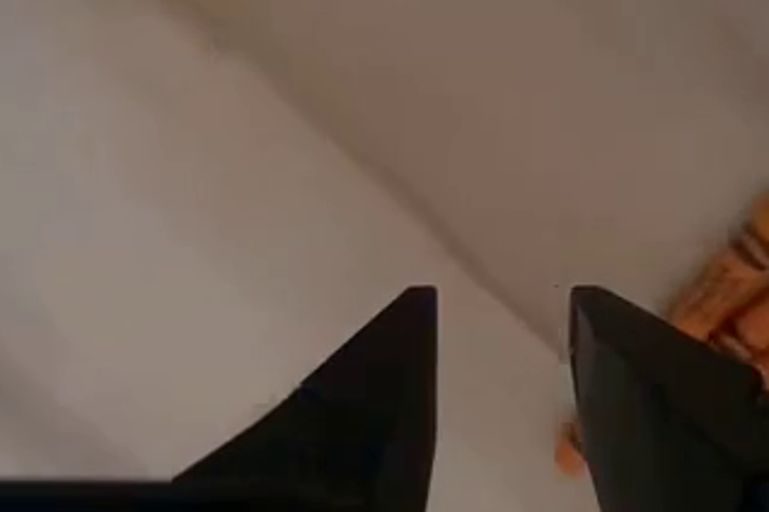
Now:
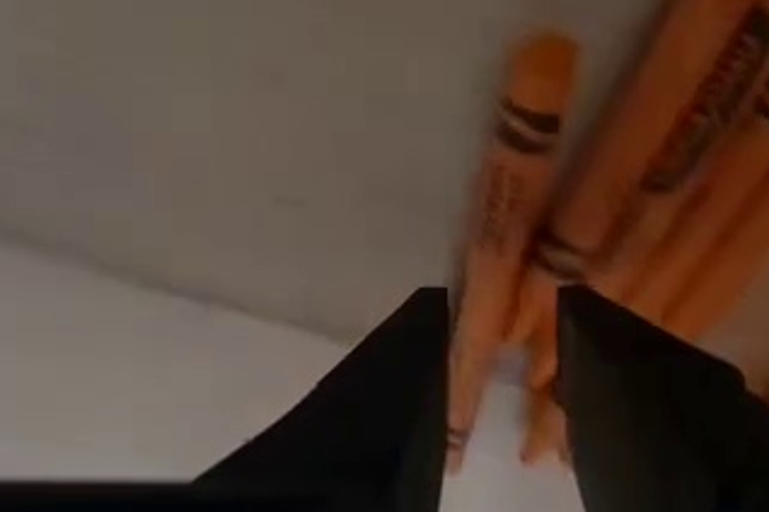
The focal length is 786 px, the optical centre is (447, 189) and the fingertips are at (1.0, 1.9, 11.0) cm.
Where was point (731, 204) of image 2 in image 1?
out of view
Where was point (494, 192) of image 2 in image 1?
[714, 283]
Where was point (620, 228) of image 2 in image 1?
out of view
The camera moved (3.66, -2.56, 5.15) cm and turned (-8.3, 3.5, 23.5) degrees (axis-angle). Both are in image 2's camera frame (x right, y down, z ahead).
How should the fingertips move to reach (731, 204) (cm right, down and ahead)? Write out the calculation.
In image 1: out of view, so can't triangulate
Depth: about 11.5 cm
Right of the camera = (x - centre x) * depth / focal length = (731 - 447) * 11.5 / 786 = 4.2 cm
Down from the camera = (y - centre y) * depth / focal length = (204 - 189) * 11.5 / 786 = 0.2 cm
Offset = (right, down, depth) - fingertips = (4.2, 0.2, 11.5) - (1.0, 1.9, 11.0) = (3.2, -1.7, 0.5) cm
Is that point where the fingertips would close? maybe
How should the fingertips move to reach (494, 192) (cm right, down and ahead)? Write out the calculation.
In image 1: (714, 283)
Lens distortion: small
With the camera's turn undone = (714, 283) rotated by (8.3, -3.5, -23.5) degrees = (655, 68)
Disparity in x = 655 - 494 = 161 px
Pixels from centre = 655 - 447 = 208 px
Depth = (focal length * move right - pixels from centre * move ahead) / disparity = (786 * 3.66 - 208 * 5.15) / 161 = (2876.76 - 1071.2) / 161 = 1805.56 / 161 = 11.2 cm
Right of the camera = (x - centre x) * depth / focal length = (494 - 447) * 11.2 / 786 = 0.7 cm
Down from the camera = (y - centre y) * depth / focal length = (192 - 189) * 11.2 / 786 = 0.0 cm
Offset = (right, down, depth) - fingertips = (0.7, 0.0, 11.2) - (1.0, 1.9, 11.0) = (-0.3, -1.9, 0.2) cm
Is that point where the fingertips would close? maybe
